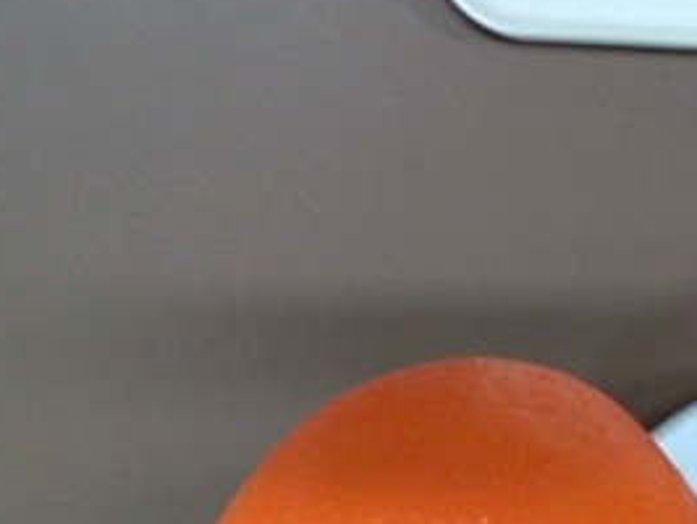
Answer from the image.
How far is the point at <543, 69> from me, looking through this camera? Measure in millimeters. Roughly is fine.
Answer:
361 millimeters.
How far into the scene is the point at <685, 412>, counting from the camera? Measure in millimeters. Roughly is fine.
Answer:
Close to 356 millimeters.
Give the depth of the point at <622, 357> relative to the camera. Measure in millimeters. Roughly is fine.
Answer:
Its depth is about 381 millimeters.
Find the depth of the point at <656, 423>. Measure in millimeters. Roughly is fine.
Answer:
It's 387 millimeters away.
Estimate the distance between the camera and the point at <428, 276>. Measure in millimeters. Roughly is fine.
Answer:
I'd say 373 millimeters.
distance from camera to the point at <619, 399>? Measure in millimeters. Roughly is fine.
Answer:
Around 385 millimeters.
Checking: how far is the point at <229, 195> from my camera right now? Measure in millimeters. Roughly is fine.
Answer:
About 366 millimeters.
